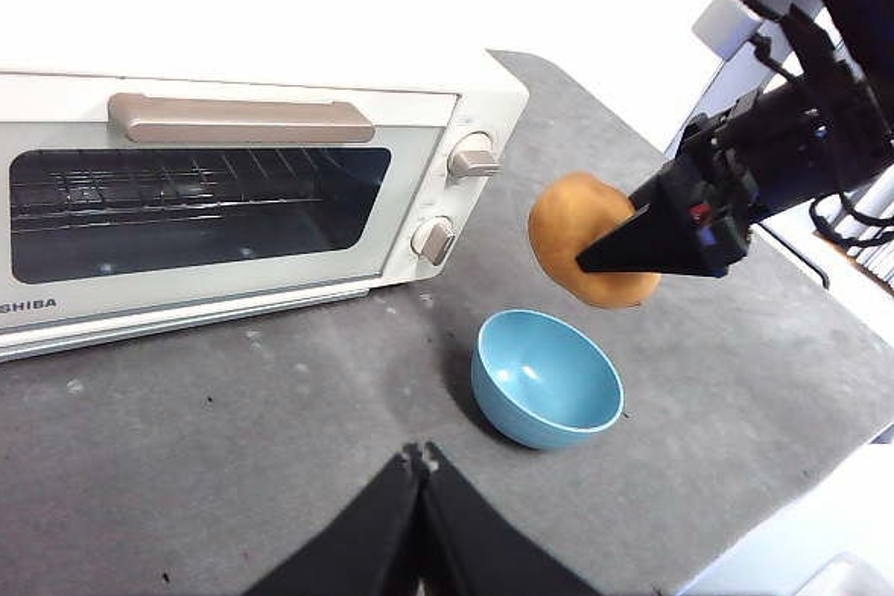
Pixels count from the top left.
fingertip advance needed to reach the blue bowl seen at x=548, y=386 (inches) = 16
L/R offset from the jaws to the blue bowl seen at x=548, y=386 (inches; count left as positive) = -4
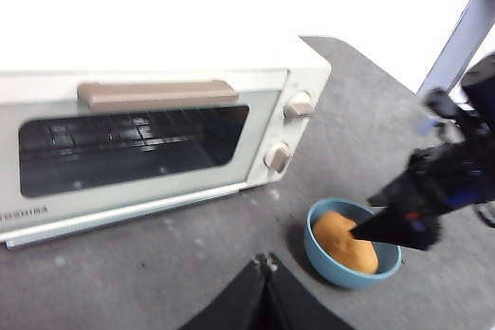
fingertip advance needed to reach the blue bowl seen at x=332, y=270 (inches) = 12
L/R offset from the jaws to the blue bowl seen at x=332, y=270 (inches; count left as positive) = -3
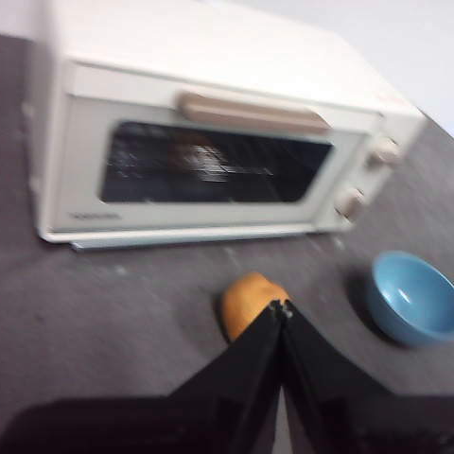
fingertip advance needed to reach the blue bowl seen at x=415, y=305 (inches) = 14
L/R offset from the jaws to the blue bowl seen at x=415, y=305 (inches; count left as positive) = -6
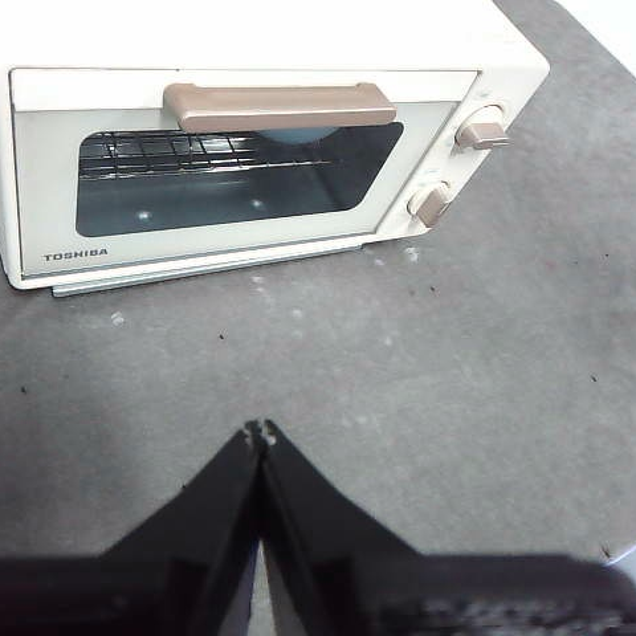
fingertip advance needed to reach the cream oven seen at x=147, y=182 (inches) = 11
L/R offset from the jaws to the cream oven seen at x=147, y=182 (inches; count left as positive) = 3
